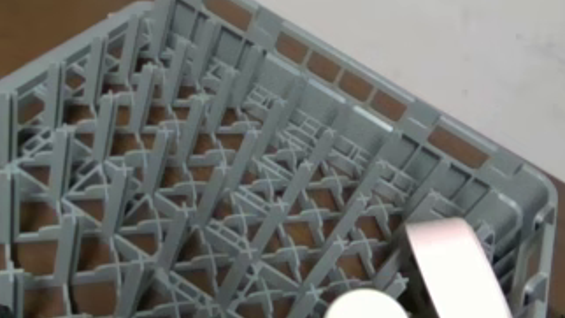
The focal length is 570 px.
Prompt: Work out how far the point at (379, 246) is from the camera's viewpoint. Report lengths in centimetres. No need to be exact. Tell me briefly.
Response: The distance from the camera to the point at (379, 246) is 55 cm.

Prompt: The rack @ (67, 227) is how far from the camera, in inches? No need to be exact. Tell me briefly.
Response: The camera sees the rack @ (67, 227) at a depth of 17 in.

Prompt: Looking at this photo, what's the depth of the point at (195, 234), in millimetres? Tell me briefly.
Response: From where the picture was taken, the point at (195, 234) is about 489 mm away.

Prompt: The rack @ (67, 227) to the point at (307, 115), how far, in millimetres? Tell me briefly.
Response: The 3D distance between the rack @ (67, 227) and the point at (307, 115) comes to 292 mm.

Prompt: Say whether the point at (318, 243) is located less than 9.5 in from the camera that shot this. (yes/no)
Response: No.

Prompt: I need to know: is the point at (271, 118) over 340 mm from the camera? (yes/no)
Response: Yes.

